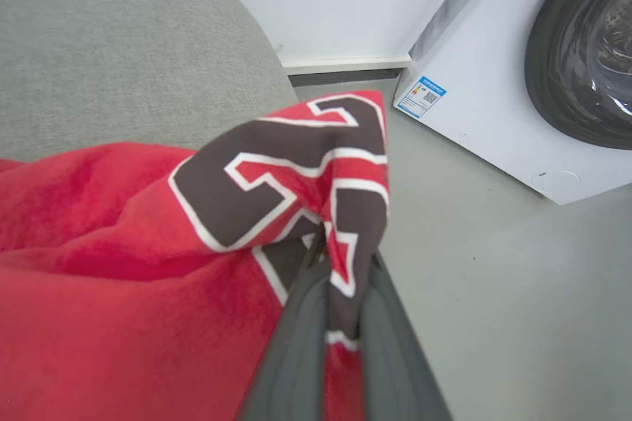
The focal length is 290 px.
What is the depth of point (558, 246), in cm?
81.9
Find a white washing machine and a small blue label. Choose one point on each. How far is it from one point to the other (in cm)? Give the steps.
White washing machine: pixel (563, 85), depth ≈ 53.1 cm
Small blue label: pixel (425, 94), depth ≈ 67.6 cm
Difference in the image plane ≈ 22.6 cm
Depth difference = 67.6 - 53.1 = 14.5 cm
Total distance = √(difference in the image plane² + depth difference²) = √(22.6² + 14.5²) = 26.9 cm
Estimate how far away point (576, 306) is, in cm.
75.9
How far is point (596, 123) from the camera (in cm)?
57.4
